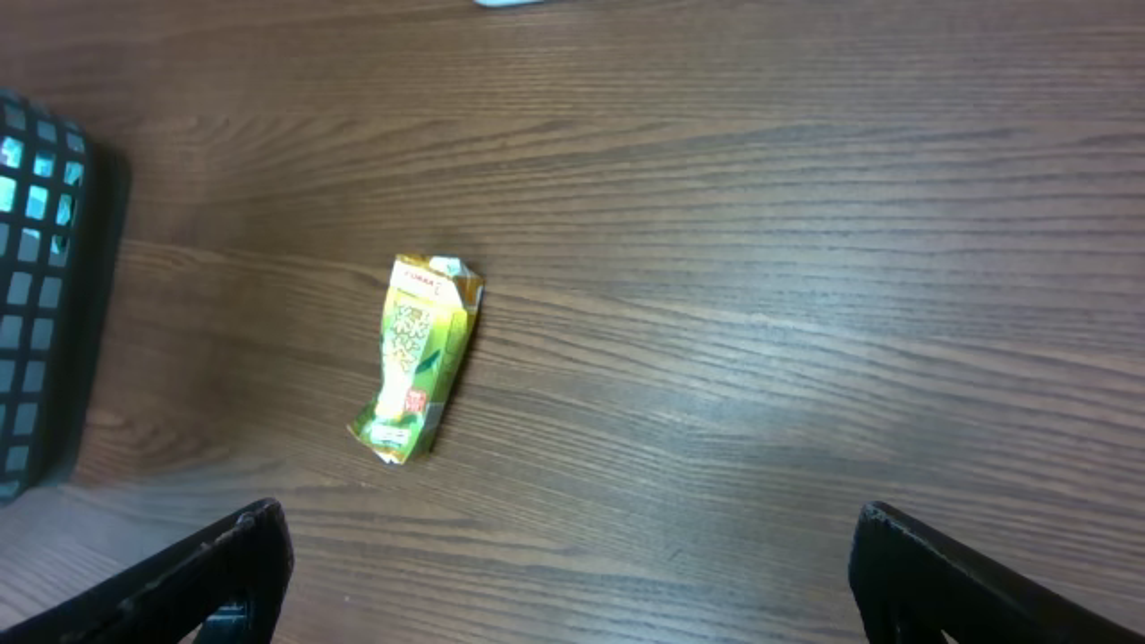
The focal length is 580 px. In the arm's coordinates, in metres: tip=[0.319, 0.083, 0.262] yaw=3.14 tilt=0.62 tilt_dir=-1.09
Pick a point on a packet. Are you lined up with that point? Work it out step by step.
Packet: pixel (435, 287)
Spot straight below the gripper: (710, 428)
Offset right in the image ≈ -0.173 m
Offset up in the image ≈ 0.090 m
Image right, in the arm's axes = (cos(yaw), sin(yaw)) = (cos(3.14), sin(3.14)) = (-1.000, 0.002)
Image up, in the arm's axes = (-sin(yaw), cos(yaw)) = (-0.002, -1.000)
Move = offset right × image right + offset up × image up = -0.173 × (-1.000, 0.002) + 0.090 × (-0.002, -1.000) = (0.173, -0.090) m
Goal = tip + move = (0.319, 0.083) + (0.173, -0.090) = (0.492, -0.007) m
Distance to move = √(0.173² + (-0.090)²) = 0.195 m
Lined up (within 0.02 m)? 0.195 ≥ 0.02, so no
